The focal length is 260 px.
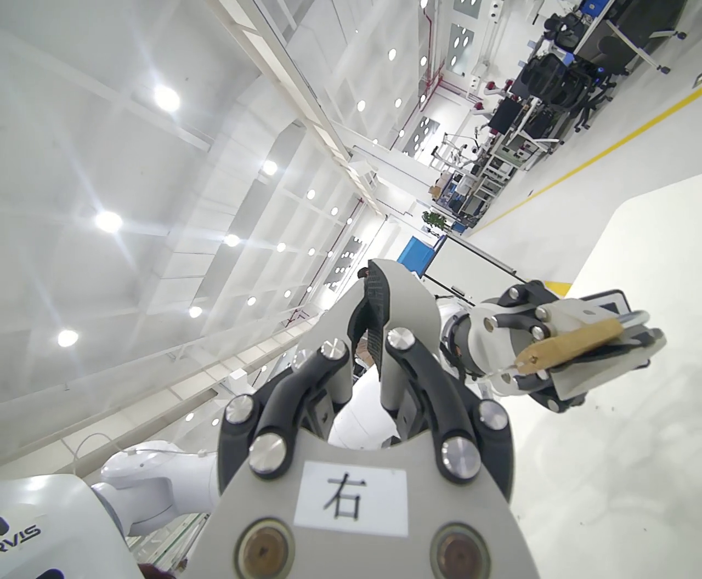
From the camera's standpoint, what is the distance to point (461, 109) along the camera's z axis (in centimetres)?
568.3

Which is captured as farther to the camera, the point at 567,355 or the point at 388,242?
the point at 388,242

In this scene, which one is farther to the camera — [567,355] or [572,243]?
[572,243]

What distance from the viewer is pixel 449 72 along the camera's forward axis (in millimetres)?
5638

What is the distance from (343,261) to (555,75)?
4879mm

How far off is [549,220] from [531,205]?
3.095 ft

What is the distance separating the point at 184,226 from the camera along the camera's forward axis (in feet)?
9.455

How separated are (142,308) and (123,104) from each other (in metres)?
2.220

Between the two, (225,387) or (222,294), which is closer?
(222,294)

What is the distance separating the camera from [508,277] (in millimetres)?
2094

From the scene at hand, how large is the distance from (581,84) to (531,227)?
6.503 feet

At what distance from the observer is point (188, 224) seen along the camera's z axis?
290.1 centimetres

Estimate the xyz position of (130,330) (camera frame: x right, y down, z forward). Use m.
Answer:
(-2.840, 0.633, 3.065)

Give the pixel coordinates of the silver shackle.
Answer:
[635,319]

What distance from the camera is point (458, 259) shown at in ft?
6.869

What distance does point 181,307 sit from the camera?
11.321ft

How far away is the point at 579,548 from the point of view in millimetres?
228

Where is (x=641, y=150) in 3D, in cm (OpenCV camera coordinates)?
(207.3, -95.2, 177.2)
